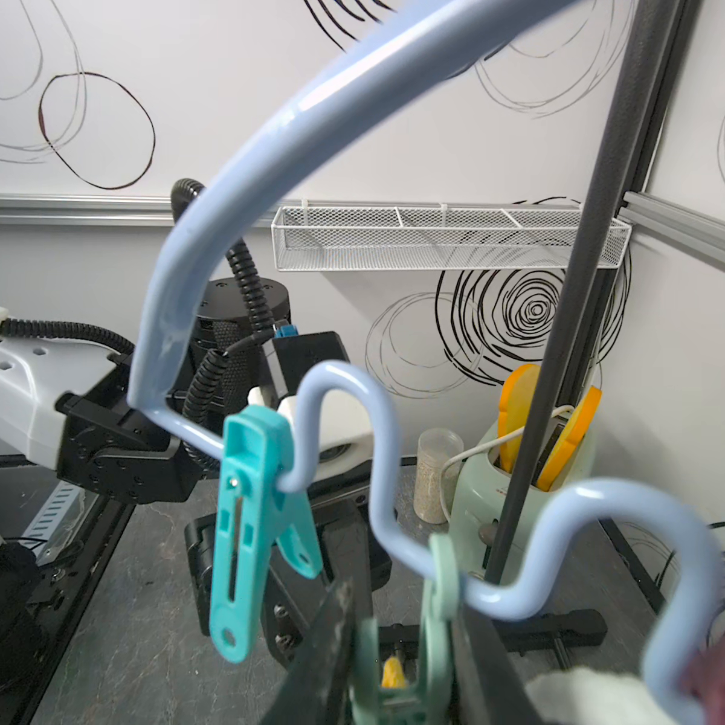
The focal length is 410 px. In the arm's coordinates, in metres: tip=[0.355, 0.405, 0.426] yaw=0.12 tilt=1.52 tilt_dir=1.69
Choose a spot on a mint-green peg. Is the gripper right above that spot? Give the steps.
Mint-green peg: at (438, 582)
Spot straight below the gripper: (402, 591)
Error right in the picture ≈ 0.007 m
Error up in the picture ≈ -0.008 m (measured parallel to the ground, though from here the point appears above the landing spot)
Picture right, in the arm's axes = (cos(yaw), sin(yaw)) = (cos(0.12), sin(0.12)) = (0.993, 0.120)
Picture up, in the arm's axes = (-sin(yaw), cos(yaw)) = (-0.120, 0.993)
Move = error right × picture right + error up × picture up = 0.007 × (0.993, 0.120) + (-0.008) × (-0.120, 0.993) = (0.008, -0.007) m
Goal = tip + move = (0.355, 0.405) + (0.008, -0.007) = (0.363, 0.398) m
Length of the move = √(0.008² + (-0.007)²) = 0.011 m
Lined up (within 0.02 m)? 0.011 < 0.02, so yes
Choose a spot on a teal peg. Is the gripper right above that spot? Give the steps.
Teal peg: at (246, 520)
Spot straight below the gripper: (402, 591)
Error right in the picture ≈ -0.035 m
Error up in the picture ≈ 0.002 m
Picture right, in the arm's axes = (cos(yaw), sin(yaw)) = (cos(0.12), sin(0.12)) = (0.993, 0.120)
Picture up, in the arm's axes = (-sin(yaw), cos(yaw)) = (-0.120, 0.993)
Move = error right × picture right + error up × picture up = -0.035 × (0.993, 0.120) + 0.002 × (-0.120, 0.993) = (-0.035, -0.002) m
Goal = tip + move = (0.355, 0.405) + (-0.035, -0.002) = (0.320, 0.403) m
Length of the move = √((-0.035)² + (-0.002)²) = 0.035 m
Lined up (within 0.02 m)? 0.035 ≥ 0.02, so no
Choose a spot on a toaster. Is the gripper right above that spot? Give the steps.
Toaster: at (482, 493)
Spot straight below the gripper: (402, 591)
Error right in the picture ≈ 0.102 m
Error up in the picture ≈ 0.267 m
Picture right, in the arm's axes = (cos(yaw), sin(yaw)) = (cos(0.12), sin(0.12)) = (0.993, 0.120)
Picture up, in the arm's axes = (-sin(yaw), cos(yaw)) = (-0.120, 0.993)
Move = error right × picture right + error up × picture up = 0.102 × (0.993, 0.120) + 0.267 × (-0.120, 0.993) = (0.069, 0.277) m
Goal = tip + move = (0.355, 0.405) + (0.069, 0.277) = (0.424, 0.682) m
Length of the move = √(0.069² + 0.277²) = 0.285 m
Lined up (within 0.02 m)? 0.285 ≥ 0.02, so no
